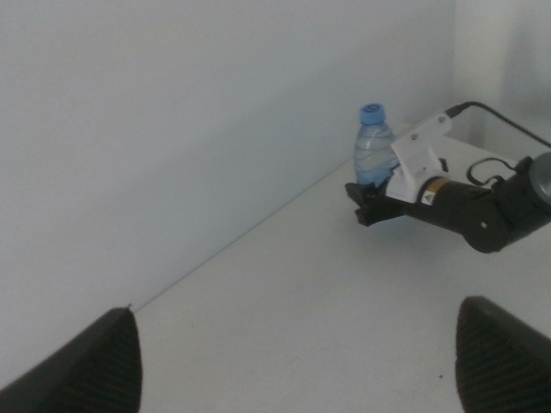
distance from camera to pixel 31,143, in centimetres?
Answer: It's roughly 49.9cm from the lens.
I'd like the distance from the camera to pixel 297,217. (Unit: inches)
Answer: Close to 30.1in.
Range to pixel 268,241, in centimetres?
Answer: 74.2cm or so.
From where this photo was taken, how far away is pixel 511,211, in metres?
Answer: 0.495m.
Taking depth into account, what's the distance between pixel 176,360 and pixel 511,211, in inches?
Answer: My estimate is 16.1in.
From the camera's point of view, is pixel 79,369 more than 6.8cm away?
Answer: yes
